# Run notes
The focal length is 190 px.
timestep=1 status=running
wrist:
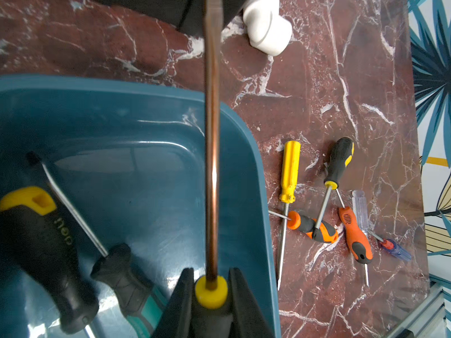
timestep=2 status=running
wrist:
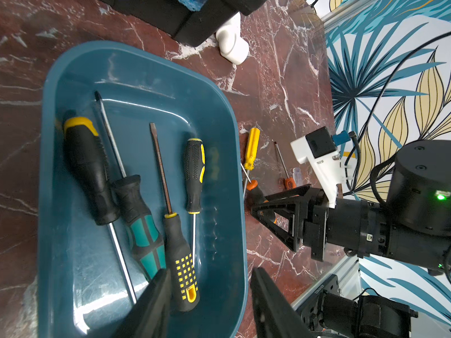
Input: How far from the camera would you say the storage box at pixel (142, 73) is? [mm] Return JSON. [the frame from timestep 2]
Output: {"answer_mm": 160}
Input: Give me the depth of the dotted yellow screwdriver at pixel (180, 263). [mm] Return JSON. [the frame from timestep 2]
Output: {"answer_mm": 190}
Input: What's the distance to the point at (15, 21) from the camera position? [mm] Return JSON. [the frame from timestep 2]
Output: {"answer_mm": 138}
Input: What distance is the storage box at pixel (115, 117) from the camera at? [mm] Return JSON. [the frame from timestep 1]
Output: {"answer_mm": 115}
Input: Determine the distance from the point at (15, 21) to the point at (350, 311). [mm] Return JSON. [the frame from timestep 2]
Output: {"answer_mm": 609}
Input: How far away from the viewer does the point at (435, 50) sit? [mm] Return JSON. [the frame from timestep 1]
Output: {"answer_mm": 508}
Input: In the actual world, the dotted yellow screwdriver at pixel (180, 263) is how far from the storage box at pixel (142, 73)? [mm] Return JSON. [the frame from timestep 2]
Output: {"answer_mm": 173}
